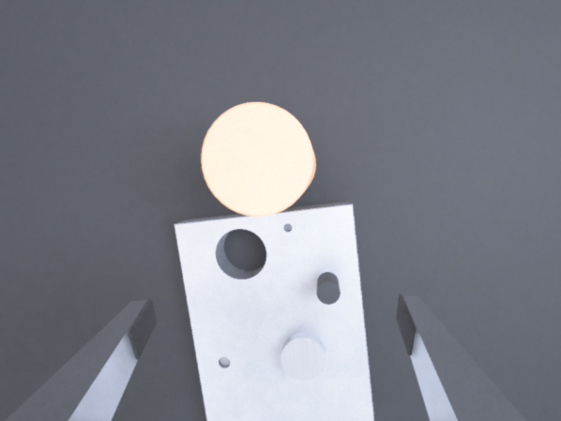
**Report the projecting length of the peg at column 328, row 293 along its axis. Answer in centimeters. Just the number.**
1.7

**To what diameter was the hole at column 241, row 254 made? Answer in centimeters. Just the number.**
2.6

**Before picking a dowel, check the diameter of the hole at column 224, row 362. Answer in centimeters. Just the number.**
0.6

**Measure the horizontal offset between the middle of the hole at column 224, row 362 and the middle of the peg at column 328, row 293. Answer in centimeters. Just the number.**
7.1

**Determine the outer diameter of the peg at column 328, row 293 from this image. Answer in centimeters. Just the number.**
1.1

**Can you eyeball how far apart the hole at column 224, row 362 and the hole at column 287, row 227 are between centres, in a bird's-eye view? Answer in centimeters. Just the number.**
8.0

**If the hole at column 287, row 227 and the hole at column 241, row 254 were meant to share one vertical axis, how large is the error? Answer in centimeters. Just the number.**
2.8

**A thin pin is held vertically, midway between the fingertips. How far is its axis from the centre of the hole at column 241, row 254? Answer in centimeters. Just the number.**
2.6

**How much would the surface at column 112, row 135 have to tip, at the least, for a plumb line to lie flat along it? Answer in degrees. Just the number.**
90

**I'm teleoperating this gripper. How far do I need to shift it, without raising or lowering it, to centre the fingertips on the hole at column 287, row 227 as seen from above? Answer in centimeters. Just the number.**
1.7

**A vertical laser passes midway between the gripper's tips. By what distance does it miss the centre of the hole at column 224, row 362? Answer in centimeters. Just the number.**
6.6

